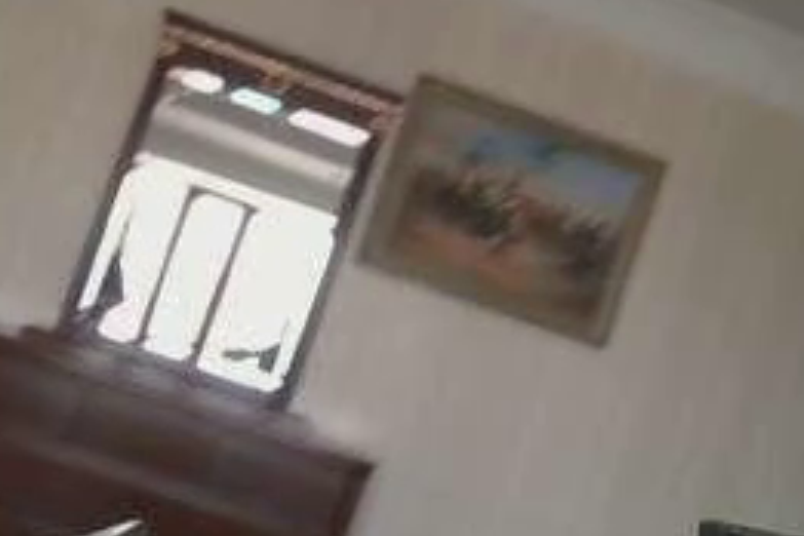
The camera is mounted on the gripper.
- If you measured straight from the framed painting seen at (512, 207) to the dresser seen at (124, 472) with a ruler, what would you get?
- ~4.4 ft
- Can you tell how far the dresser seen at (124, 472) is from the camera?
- ~9.7 ft
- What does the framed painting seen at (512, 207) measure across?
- ~2.6 ft
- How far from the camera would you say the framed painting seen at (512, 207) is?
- ~11.6 ft
